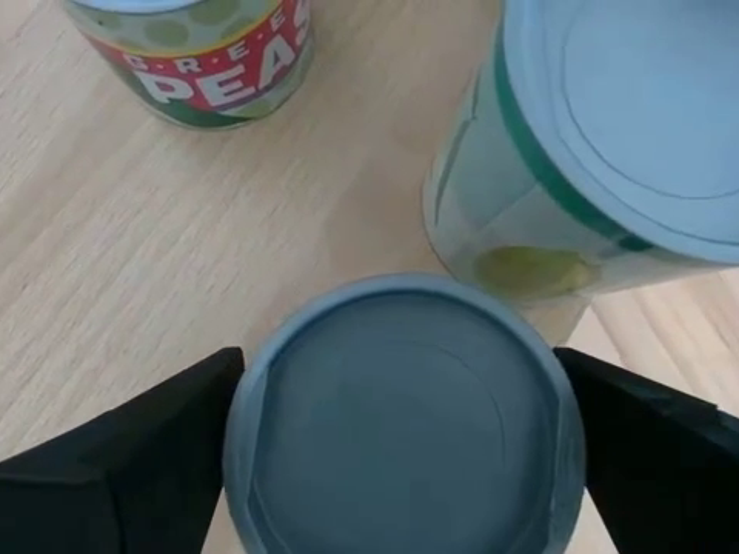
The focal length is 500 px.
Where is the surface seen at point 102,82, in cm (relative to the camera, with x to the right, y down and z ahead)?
(-8.4, -6.2, 15.4)

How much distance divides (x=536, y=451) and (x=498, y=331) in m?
0.023

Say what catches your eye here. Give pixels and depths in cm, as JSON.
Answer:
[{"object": "taller green-sided can", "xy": [638, 146], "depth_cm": 7.5}, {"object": "grey-topped can", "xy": [399, 414], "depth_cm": 9.5}, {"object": "red-labelled can", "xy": [199, 54], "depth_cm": 11.5}]

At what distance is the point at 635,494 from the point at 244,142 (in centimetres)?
13.5

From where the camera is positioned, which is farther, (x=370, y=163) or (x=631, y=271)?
(x=370, y=163)

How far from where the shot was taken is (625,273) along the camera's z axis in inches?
3.34

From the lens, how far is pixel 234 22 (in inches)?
4.31

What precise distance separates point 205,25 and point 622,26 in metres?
0.081

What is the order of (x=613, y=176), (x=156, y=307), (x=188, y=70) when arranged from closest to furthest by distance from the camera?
(x=613, y=176) → (x=188, y=70) → (x=156, y=307)

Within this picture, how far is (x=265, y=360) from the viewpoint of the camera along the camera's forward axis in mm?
89

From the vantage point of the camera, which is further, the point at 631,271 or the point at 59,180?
the point at 59,180

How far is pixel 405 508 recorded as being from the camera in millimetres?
93

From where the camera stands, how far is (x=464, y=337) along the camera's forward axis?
9.6 centimetres

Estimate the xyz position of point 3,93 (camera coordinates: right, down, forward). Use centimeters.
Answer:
(-11.5, -5.8, 15.2)

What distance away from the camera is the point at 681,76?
79mm

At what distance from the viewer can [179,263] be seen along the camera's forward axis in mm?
149

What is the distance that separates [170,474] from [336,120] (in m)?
0.117

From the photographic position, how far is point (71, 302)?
14.5 cm
